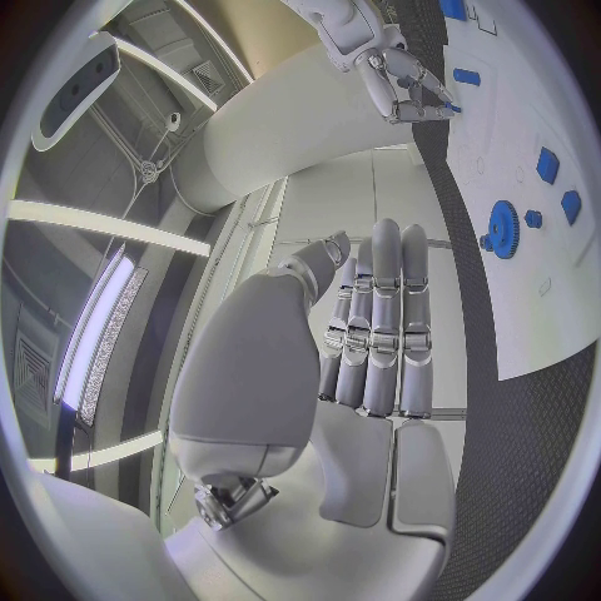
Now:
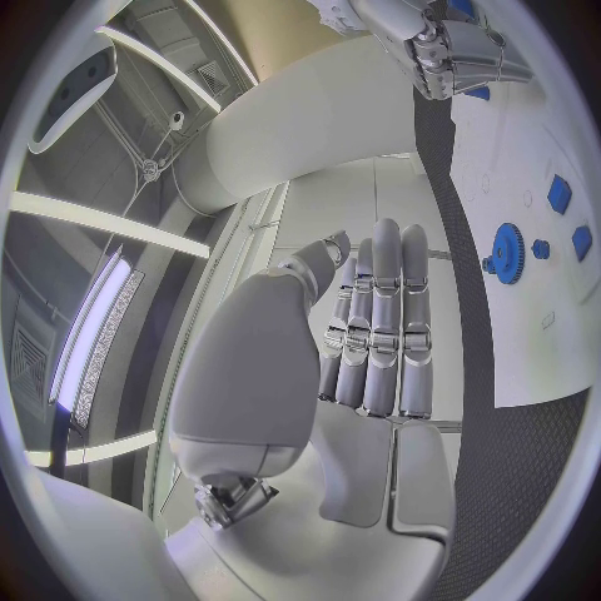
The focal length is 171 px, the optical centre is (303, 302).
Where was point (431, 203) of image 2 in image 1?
[429, 193]
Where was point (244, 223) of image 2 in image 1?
[244, 220]
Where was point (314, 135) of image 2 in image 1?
[312, 130]
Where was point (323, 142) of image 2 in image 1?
[321, 136]
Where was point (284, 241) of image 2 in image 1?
[284, 236]
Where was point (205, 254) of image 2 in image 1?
[206, 253]
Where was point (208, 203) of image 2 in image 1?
[207, 202]
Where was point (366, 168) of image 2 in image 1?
[363, 161]
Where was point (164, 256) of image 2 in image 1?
[165, 256]
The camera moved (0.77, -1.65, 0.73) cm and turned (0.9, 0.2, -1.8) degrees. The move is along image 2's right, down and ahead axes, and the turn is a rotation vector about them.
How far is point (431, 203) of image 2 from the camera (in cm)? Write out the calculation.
Same point in image 1: (429, 193)
Lens distortion: too large to triangulate
Estimated depth: about 100.1 cm
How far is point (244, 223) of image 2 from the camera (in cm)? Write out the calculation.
Same point in image 1: (244, 220)
Lens distortion: too large to triangulate
Estimated depth: about 176.1 cm
